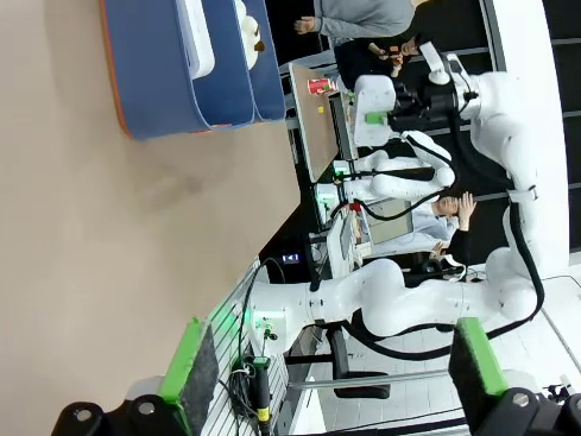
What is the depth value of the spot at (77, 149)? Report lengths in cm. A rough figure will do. It's about 36 cm away.
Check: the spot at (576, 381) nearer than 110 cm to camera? Nope.
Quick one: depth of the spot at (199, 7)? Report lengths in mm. Depth: 458 mm.
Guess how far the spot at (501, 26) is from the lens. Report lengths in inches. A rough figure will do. Around 138 in.
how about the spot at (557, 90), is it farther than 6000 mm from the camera Nope.
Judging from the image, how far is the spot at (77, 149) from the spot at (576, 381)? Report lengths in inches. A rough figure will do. Close to 130 in.
